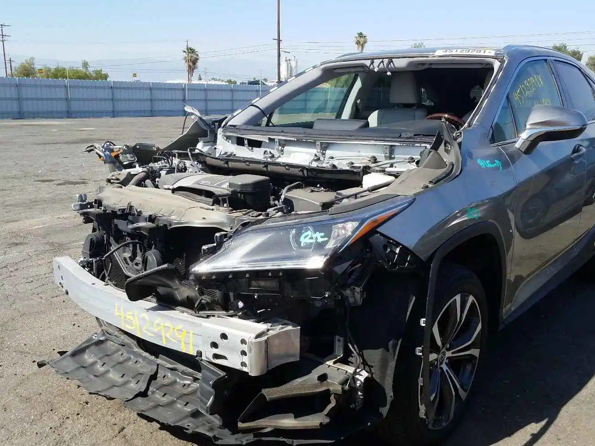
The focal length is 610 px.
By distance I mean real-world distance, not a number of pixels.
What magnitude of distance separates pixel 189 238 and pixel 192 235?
30mm

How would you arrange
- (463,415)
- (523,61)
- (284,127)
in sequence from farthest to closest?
(284,127) > (523,61) > (463,415)

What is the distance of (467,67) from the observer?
4014 millimetres

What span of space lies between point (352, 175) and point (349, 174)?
2 centimetres

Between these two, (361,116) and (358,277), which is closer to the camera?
(358,277)

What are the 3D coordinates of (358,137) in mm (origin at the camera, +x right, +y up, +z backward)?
(379, 534, -3811)

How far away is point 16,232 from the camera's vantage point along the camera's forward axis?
7165 millimetres

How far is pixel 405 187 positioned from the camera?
2718 mm

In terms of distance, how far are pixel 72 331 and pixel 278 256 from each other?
2552mm

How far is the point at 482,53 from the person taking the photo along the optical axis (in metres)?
3.90

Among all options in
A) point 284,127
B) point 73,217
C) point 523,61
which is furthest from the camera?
point 73,217

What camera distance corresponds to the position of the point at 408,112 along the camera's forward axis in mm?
4542

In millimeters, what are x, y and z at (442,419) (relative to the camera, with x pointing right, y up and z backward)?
(706, -953, -2933)

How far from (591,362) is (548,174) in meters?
1.31

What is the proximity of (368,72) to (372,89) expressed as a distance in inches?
15.3

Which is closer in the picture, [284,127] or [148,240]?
[148,240]

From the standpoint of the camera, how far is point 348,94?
5.23m

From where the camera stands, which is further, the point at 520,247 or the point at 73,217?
the point at 73,217

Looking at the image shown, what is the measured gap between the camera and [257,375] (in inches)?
93.3

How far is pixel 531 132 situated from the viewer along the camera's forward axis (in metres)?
3.32

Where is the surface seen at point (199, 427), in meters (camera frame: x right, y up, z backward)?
(-0.43, -0.90, -2.67)

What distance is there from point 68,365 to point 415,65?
2968 mm

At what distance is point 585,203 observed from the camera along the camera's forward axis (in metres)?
4.27
